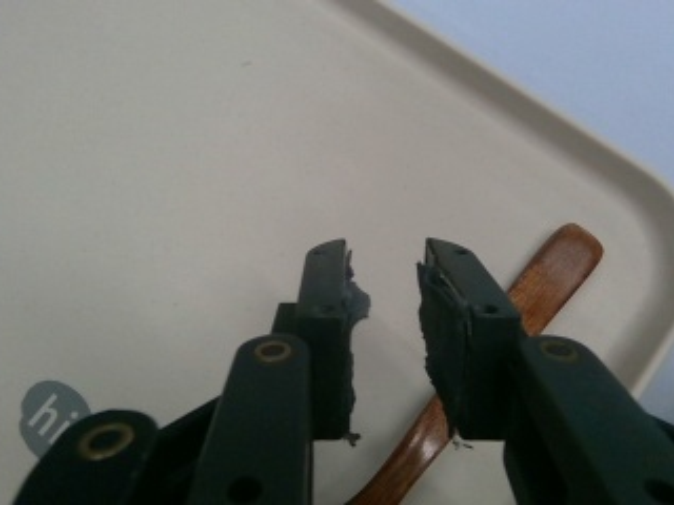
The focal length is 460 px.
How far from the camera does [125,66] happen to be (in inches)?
7.26

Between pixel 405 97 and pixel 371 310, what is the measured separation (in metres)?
0.084

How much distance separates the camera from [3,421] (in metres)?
0.135

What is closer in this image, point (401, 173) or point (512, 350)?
point (512, 350)

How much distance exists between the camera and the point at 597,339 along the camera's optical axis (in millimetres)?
137

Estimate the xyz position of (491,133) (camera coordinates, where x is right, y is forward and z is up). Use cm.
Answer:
(5.7, 16.6, 4.4)

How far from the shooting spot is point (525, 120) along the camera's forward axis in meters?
0.164

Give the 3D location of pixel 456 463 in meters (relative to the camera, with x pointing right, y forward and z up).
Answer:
(0.033, 0.126, -0.059)

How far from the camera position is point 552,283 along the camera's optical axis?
0.457 feet

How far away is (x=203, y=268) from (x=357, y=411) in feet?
0.219

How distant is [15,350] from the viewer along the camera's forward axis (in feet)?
0.469

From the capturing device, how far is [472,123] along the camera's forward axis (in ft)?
0.552

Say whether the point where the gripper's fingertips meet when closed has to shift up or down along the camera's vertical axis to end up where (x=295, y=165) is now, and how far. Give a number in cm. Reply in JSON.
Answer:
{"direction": "up", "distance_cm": 3.8}

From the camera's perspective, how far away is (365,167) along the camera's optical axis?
163mm

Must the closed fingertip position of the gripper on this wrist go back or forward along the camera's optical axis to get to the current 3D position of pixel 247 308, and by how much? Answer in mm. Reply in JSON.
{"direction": "forward", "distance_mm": 33}

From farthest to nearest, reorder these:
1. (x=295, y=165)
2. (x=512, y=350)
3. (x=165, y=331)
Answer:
(x=295, y=165) > (x=165, y=331) > (x=512, y=350)

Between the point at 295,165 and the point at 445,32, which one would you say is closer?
the point at 295,165

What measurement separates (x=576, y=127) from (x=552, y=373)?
12.0 cm

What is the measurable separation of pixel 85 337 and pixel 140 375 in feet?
0.074

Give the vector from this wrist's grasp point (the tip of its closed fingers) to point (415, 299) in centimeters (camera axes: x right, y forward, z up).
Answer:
(1.4, 3.2, -0.9)

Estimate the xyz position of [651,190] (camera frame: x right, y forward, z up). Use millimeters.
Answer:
(104, 148, 21)

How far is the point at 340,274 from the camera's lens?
0.292ft

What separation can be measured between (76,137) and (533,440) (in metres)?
0.179

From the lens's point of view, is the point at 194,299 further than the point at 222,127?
No

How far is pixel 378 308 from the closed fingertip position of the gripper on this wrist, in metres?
0.034

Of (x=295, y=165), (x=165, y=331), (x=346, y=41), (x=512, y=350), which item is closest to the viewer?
(x=512, y=350)

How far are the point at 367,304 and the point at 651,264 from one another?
9.4 cm
